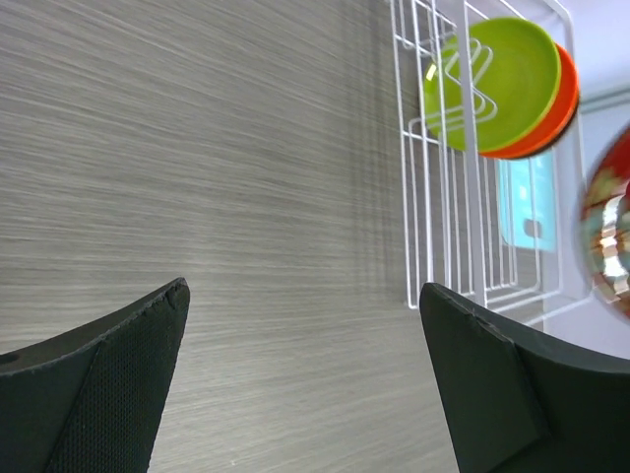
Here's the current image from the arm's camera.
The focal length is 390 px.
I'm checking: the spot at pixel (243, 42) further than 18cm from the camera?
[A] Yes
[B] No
[A]
